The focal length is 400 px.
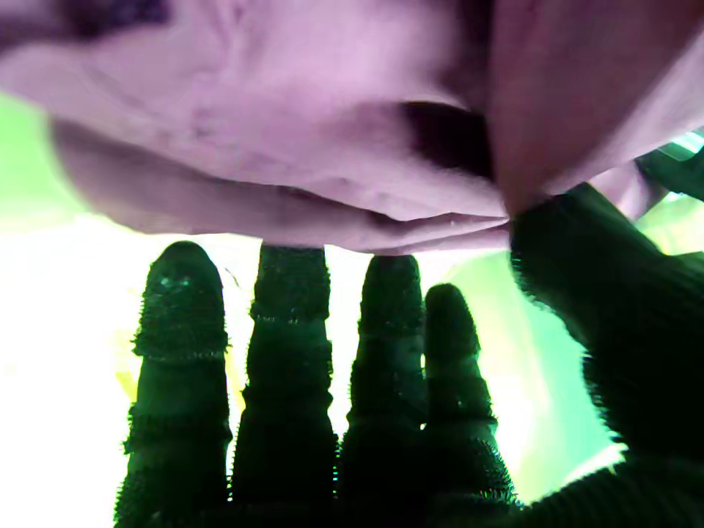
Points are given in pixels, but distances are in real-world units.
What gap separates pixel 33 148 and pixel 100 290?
101mm

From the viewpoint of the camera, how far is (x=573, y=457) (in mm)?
657

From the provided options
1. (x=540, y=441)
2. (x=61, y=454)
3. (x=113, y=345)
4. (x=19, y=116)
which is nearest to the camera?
(x=19, y=116)

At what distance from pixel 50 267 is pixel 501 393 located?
615 mm

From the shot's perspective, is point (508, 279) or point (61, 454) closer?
point (61, 454)

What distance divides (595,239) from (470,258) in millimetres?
574

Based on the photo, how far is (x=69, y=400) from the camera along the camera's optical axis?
0.370 metres

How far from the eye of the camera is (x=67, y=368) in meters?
0.297

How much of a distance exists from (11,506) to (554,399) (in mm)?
706

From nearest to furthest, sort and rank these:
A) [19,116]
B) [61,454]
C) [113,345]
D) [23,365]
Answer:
[19,116], [23,365], [113,345], [61,454]

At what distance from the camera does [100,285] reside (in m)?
0.155

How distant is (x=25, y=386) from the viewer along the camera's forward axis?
308 millimetres

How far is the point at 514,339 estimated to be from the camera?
642mm

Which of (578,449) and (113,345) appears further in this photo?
(578,449)

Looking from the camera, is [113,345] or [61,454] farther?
[61,454]

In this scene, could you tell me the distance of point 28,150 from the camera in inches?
2.91

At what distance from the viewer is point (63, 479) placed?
1.180 ft

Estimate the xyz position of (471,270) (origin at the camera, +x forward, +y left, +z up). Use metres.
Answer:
(0.623, -0.189, -0.010)

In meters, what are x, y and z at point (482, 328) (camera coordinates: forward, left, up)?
(0.615, -0.204, -0.100)

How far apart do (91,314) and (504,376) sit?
582 millimetres

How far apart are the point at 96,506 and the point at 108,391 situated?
9.9cm

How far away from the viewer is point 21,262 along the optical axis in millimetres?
115

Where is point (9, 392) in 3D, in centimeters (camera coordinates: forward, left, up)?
(31.6, 26.1, -9.8)
